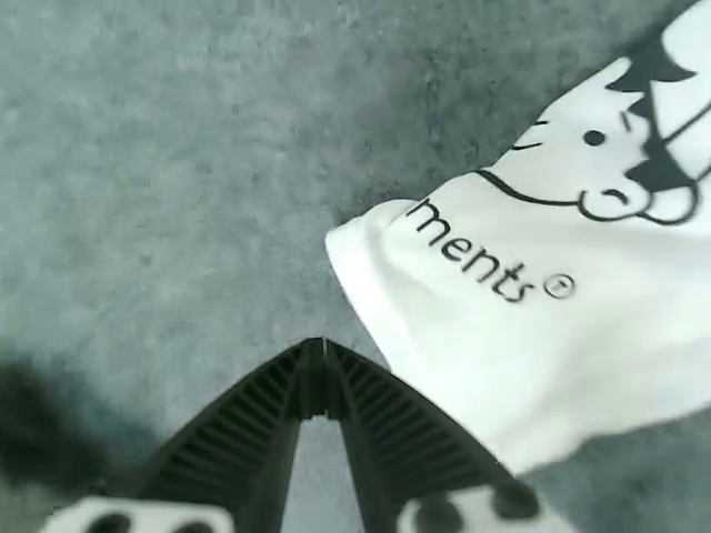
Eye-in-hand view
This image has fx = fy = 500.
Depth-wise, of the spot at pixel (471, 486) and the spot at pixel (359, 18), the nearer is the spot at pixel (471, 486).
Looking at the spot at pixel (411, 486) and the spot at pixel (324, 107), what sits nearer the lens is the spot at pixel (411, 486).
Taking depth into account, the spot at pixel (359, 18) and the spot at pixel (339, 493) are 8.9 inches apart.
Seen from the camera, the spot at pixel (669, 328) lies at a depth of 8.2 inches.
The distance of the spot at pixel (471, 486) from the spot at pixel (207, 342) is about 7.5 inches.
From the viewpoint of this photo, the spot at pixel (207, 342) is 9.8 inches away.
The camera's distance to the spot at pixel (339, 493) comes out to 9.5 inches.
